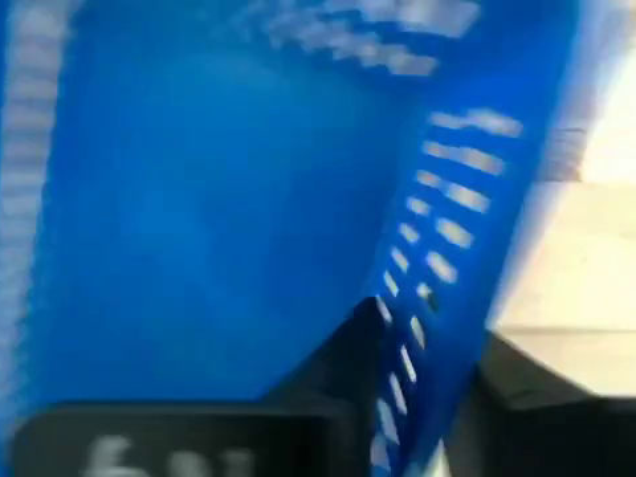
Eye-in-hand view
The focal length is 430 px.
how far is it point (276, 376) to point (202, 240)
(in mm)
46 mm.

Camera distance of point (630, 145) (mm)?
109 mm.

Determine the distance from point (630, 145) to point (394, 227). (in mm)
69 mm.

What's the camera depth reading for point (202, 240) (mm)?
122 mm.

